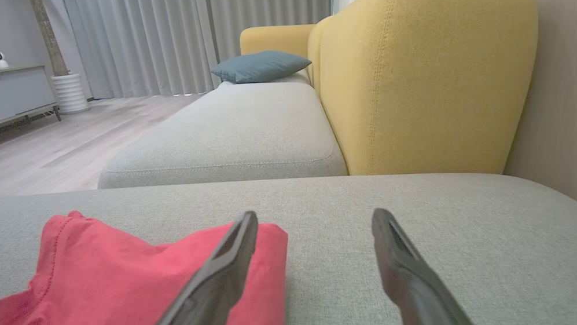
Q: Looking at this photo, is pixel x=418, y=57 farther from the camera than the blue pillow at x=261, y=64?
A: No.
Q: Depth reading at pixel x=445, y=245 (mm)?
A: 257 millimeters.
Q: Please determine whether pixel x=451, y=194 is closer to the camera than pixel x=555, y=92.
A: Yes.
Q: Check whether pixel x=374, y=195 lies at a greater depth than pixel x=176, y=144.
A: No.
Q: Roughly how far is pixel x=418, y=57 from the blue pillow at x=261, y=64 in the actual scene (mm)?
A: 1337 millimeters.
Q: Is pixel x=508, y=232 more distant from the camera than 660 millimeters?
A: No.
